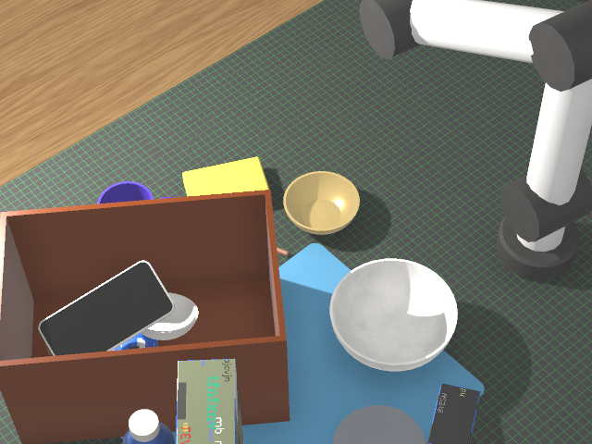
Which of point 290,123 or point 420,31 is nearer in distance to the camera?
point 420,31

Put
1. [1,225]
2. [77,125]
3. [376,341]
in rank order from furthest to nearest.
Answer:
1. [77,125]
2. [376,341]
3. [1,225]

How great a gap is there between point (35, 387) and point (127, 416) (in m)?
0.117

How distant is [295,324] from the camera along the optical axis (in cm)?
148.1

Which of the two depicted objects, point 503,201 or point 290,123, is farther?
point 290,123

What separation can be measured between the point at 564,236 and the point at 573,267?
43 millimetres

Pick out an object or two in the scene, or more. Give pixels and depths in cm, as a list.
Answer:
- bowl (393, 314): 148.3 cm

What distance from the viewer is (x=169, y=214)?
1.396m

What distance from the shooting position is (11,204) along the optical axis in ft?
5.250

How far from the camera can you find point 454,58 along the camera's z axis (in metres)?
1.750

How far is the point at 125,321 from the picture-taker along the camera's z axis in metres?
1.369

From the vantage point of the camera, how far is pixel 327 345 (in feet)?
4.797

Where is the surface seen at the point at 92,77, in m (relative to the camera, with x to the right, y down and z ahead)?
(-0.428, -0.304, 2.606)

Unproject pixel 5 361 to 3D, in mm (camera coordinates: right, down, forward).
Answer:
(-295, 141, 1257)

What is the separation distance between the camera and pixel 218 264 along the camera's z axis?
58.27 inches

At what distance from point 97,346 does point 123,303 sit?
0.054m

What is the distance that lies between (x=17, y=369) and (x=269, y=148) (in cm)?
52.5

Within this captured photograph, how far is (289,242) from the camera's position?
155.6cm
